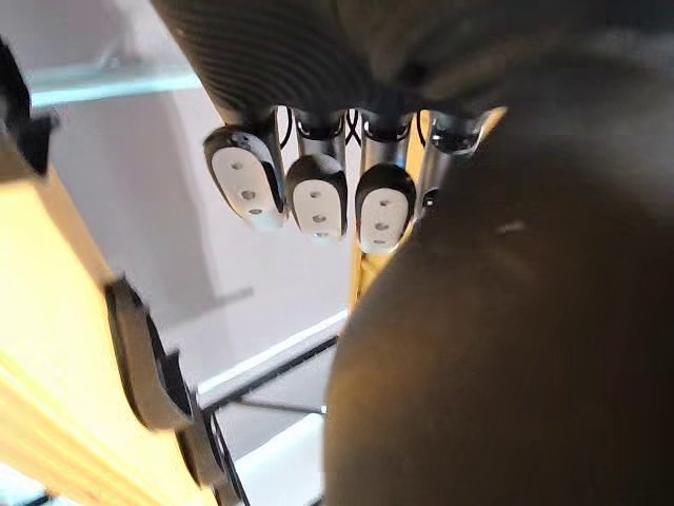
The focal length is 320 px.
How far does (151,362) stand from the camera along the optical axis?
0.374m

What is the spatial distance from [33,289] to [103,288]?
240mm

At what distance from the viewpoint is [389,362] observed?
0.058m

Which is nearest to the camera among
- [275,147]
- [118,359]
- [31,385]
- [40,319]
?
[275,147]

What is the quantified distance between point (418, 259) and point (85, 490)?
0.362 m

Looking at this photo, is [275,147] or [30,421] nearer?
[275,147]

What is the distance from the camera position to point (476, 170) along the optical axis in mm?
62

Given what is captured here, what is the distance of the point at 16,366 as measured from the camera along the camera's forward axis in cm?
17.6

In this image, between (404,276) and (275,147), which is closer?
(404,276)

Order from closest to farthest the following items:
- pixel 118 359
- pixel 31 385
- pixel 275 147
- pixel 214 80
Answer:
1. pixel 214 80
2. pixel 275 147
3. pixel 31 385
4. pixel 118 359

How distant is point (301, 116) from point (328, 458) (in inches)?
3.17

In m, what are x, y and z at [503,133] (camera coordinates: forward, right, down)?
(0.060, 0.030, -0.025)

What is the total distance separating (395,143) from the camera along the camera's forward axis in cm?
9.1

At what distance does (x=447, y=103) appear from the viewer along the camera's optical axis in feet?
0.195

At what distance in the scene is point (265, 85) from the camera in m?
0.061

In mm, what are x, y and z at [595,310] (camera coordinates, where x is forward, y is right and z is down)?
(42, 33, 6)

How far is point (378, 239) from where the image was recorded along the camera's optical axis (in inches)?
4.15

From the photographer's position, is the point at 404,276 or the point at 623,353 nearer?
the point at 623,353

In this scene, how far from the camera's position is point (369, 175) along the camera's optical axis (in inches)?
3.58

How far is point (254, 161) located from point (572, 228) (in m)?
0.072

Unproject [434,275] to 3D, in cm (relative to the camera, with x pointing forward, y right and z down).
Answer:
(5.8, 1.6, 0.2)

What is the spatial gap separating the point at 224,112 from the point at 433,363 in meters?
0.068

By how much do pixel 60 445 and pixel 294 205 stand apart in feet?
0.868
